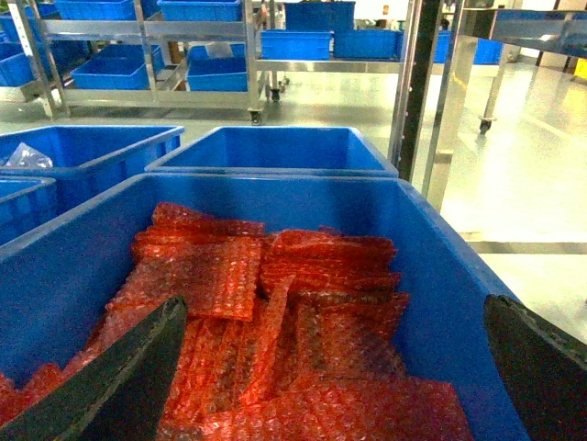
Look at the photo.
The picture puts the spot at (188, 231) at a depth of 17.5 inches.
The spot at (168, 192) and the spot at (188, 231) sit about 3.0 inches from each other.
The camera is separated from the spot at (323, 281) by 15.1 inches.
The vector from the spot at (157, 142) to the spot at (165, 274) has a length of 18.6 inches.
